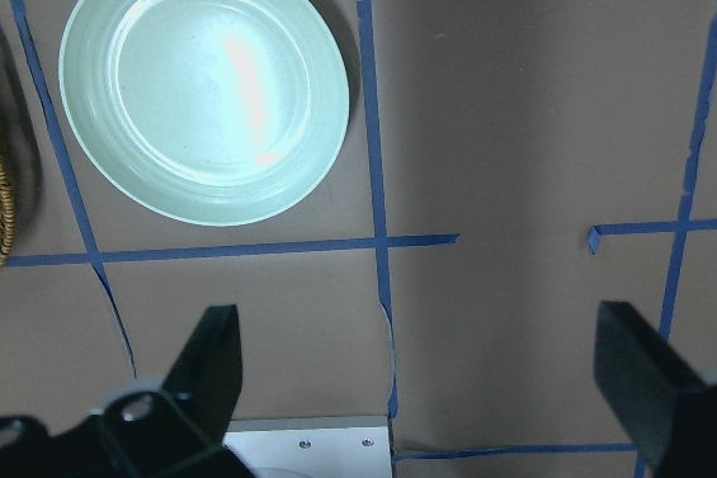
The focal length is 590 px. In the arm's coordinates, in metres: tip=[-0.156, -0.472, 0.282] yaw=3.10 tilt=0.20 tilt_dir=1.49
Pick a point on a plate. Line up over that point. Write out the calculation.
Plate: pixel (204, 79)
Where the gripper would land: (401, 69)
Error right in the picture ~ -0.137 m
Error up in the picture ~ -0.004 m
Picture right, in the arm's axes = (cos(yaw), sin(yaw)) = (cos(3.10), sin(3.10)) = (-0.999, 0.042)
Picture up, in the arm's axes = (-sin(yaw), cos(yaw)) = (-0.042, -0.999)
Move = error right * picture right + error up * picture up = -0.137 * (-0.999, 0.042) + (-0.004) * (-0.042, -0.999) = (0.137, -0.002) m
New position = tip + move = (-0.156, -0.472) + (0.137, -0.002) = (-0.019, -0.474) m
Length of the move = sqrt(0.137**2 + (-0.002)**2) = 0.137 m
Lined up to begin with (within 0.02 m)? 0.137 >= 0.02, so no
